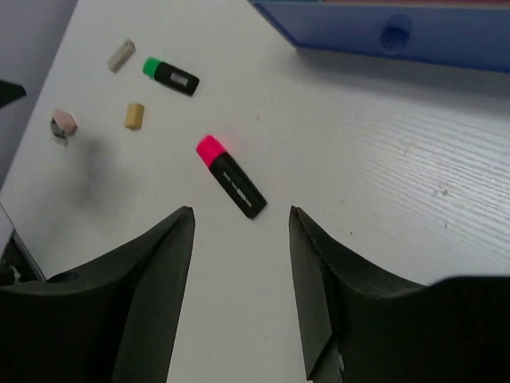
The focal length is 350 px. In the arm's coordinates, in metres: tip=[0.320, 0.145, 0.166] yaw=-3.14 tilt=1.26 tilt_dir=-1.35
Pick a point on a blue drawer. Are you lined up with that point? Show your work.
Blue drawer: pixel (498, 39)
Where the gripper would land if lowered straight down: (357, 248)
Error right in the picture ≈ 0.111 m
Error up in the picture ≈ 0.112 m
Picture right, in the arm's axes = (cos(yaw), sin(yaw)) = (cos(-3.14), sin(-3.14)) = (-1.000, -0.002)
Picture up, in the arm's axes = (-sin(yaw), cos(yaw)) = (0.002, -1.000)
Move = error right · picture right + error up · picture up = 0.111 · (-1.000, -0.002) + 0.112 · (0.002, -1.000) = (-0.111, -0.112) m
Target = tip + move = (0.320, 0.145) + (-0.111, -0.112) = (0.209, 0.033) m
Length of the move = √((-0.111)² + (-0.112)²) = 0.158 m
Lined up (within 0.02 m)? 0.158 ≥ 0.02, so no
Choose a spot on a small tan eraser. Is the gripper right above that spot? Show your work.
Small tan eraser: pixel (134, 120)
Where the gripper would land if lowered straight down: (357, 248)
Error right in the picture ≈ -0.289 m
Error up in the picture ≈ 0.184 m
Picture right, in the arm's axes = (cos(yaw), sin(yaw)) = (cos(-3.14), sin(-3.14)) = (-1.000, -0.002)
Picture up, in the arm's axes = (-sin(yaw), cos(yaw)) = (0.002, -1.000)
Move = error right · picture right + error up · picture up = -0.289 · (-1.000, -0.002) + 0.184 · (0.002, -1.000) = (0.289, -0.183) m
Target = tip + move = (0.320, 0.145) + (0.289, -0.183) = (0.609, -0.038) m
Length of the move = √(0.289² + (-0.183)²) = 0.342 m
Lined up (within 0.02 m)? 0.342 ≥ 0.02, so no
